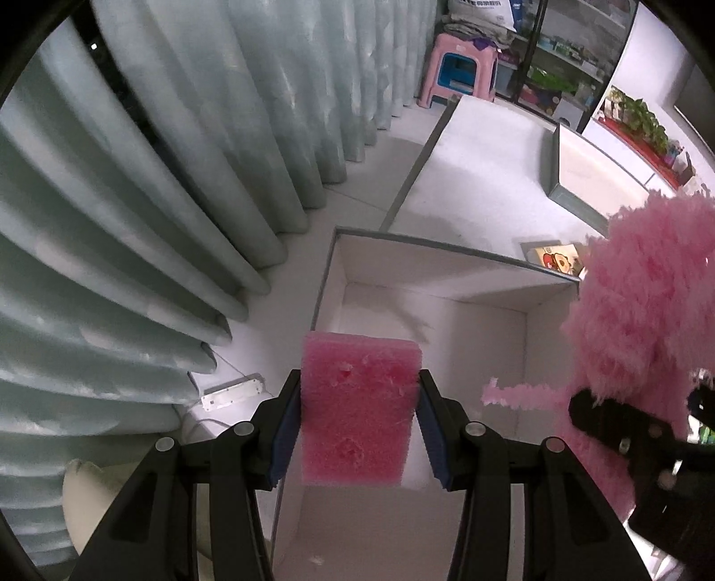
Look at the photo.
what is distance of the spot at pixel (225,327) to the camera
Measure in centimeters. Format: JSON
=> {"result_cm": 84.8}
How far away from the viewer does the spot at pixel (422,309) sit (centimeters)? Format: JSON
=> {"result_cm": 27.1}
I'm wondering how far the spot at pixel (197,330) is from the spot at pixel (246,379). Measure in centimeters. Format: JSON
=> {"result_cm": 22.9}
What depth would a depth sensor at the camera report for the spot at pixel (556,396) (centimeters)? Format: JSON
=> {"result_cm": 10.8}
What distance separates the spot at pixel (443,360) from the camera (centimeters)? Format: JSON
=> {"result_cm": 25.5}
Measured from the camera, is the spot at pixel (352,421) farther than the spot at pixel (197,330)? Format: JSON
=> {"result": false}
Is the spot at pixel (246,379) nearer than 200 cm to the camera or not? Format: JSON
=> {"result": true}
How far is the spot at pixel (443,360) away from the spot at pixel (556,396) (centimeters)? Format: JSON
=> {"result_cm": 14.8}
